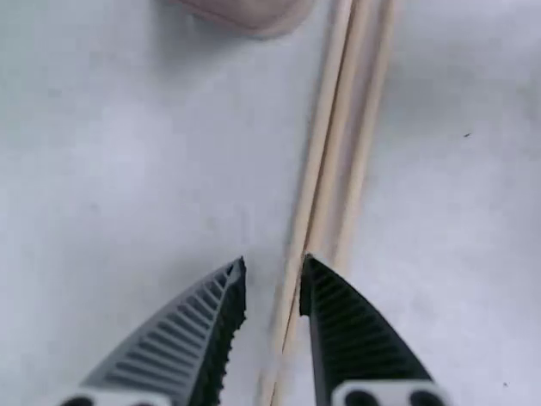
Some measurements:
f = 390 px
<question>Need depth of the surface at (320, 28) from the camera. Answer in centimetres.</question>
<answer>approximately 14.5 centimetres</answer>
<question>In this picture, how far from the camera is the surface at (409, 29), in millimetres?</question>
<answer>approximately 142 millimetres</answer>
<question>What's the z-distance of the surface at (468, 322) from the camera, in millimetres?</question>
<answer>approximately 161 millimetres</answer>
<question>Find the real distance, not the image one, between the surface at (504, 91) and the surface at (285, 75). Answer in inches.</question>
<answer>approximately 3.1 inches</answer>
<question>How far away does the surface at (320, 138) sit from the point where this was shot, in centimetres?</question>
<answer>approximately 15.3 centimetres</answer>
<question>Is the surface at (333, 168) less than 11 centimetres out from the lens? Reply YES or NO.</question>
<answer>NO</answer>
